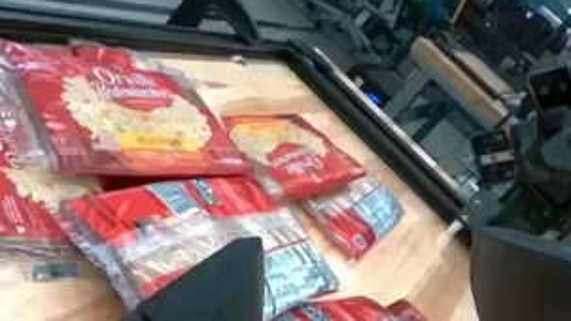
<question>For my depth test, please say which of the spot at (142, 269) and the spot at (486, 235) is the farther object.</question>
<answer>spot at (142, 269)</answer>
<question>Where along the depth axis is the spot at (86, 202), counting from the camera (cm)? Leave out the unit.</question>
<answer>31.3</answer>
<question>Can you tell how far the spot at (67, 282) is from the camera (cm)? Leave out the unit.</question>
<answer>29.0</answer>
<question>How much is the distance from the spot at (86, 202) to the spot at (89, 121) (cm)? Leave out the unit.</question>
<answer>6.7</answer>
